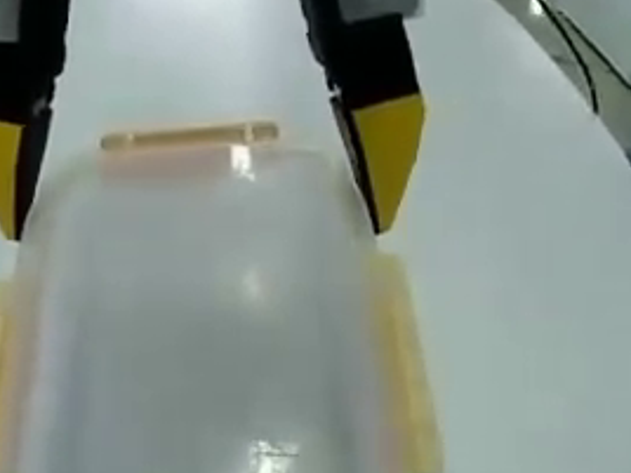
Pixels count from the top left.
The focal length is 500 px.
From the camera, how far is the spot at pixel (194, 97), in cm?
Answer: 29.9 cm, roughly.
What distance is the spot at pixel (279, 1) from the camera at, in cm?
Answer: Roughly 40.3 cm from the viewpoint.
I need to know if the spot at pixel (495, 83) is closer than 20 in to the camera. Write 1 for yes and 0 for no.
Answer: 1
